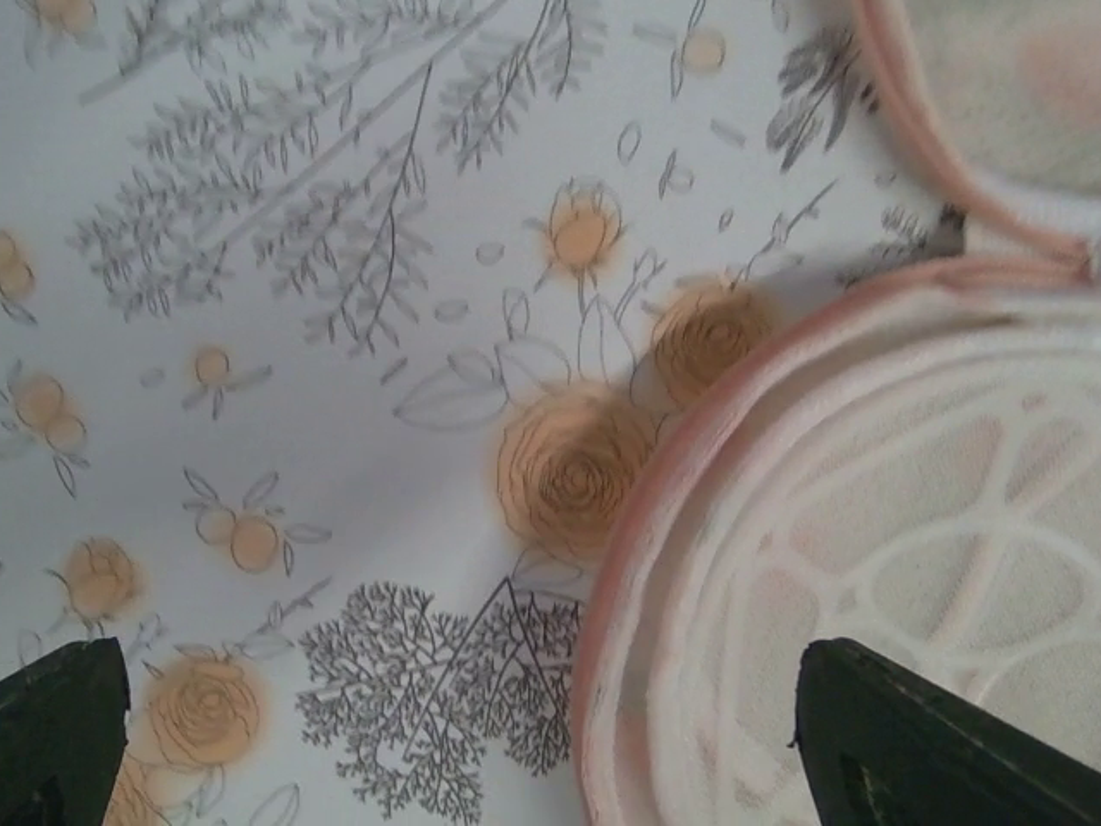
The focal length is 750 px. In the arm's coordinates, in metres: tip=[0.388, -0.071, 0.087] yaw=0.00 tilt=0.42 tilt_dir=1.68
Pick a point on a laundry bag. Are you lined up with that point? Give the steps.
Laundry bag: pixel (905, 489)
Where the gripper would land: (476, 556)
Gap right in the image ~ 0.091 m
Gap up in the image ~ 0.016 m
Image right, in the arm's axes = (cos(yaw), sin(yaw)) = (cos(0.00), sin(0.00)) = (1.000, 0.000)
Image up, in the arm's axes = (-sin(yaw), cos(yaw)) = (0.000, 1.000)
Move = gap right * image right + gap up * image up = 0.091 * (1.000, 0.000) + 0.016 * (0.000, 1.000) = (0.091, 0.016) m
New position = tip + move = (0.388, -0.071) + (0.091, 0.016) = (0.479, -0.055) m
Length of the move = sqrt(0.091**2 + 0.016**2) = 0.092 m
Lined up (within 0.02 m)? 0.092 >= 0.02, so no
